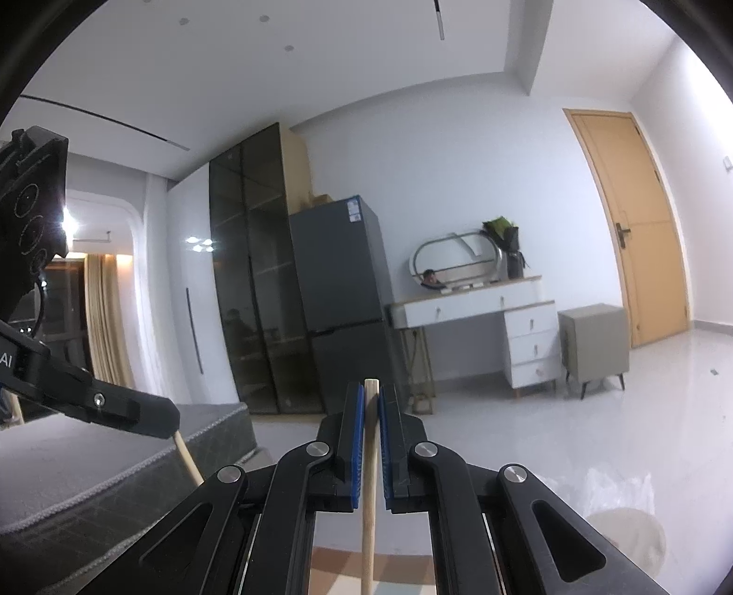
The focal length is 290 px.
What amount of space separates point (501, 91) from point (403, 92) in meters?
0.882

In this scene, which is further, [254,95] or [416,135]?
[416,135]

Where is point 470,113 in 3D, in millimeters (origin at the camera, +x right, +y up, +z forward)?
(849, 1557, 1957)

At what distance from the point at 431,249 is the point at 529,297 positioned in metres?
0.806

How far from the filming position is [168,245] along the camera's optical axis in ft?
7.703

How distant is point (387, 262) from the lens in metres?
2.169

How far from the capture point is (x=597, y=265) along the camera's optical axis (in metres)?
1.707

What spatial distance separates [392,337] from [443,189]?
46.57 inches

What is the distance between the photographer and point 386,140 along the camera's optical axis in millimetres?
2157

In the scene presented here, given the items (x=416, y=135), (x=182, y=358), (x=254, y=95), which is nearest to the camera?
(x=254, y=95)

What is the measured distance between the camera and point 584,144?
1.695m

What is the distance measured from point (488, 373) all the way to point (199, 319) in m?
2.416

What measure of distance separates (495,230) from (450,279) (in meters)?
0.484

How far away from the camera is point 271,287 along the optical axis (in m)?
1.964

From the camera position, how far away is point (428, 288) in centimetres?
202.6

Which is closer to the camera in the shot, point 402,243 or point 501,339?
point 501,339

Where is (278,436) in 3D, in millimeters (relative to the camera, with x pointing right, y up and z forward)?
(-579, -897, 1672)

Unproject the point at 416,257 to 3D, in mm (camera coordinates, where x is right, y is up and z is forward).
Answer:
(359, 294, 2065)

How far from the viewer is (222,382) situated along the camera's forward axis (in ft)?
7.016

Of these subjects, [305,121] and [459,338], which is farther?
[305,121]

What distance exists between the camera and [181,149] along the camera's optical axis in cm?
197.6

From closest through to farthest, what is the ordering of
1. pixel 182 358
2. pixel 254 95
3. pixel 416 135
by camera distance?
pixel 254 95 → pixel 416 135 → pixel 182 358

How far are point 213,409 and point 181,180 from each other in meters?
2.685
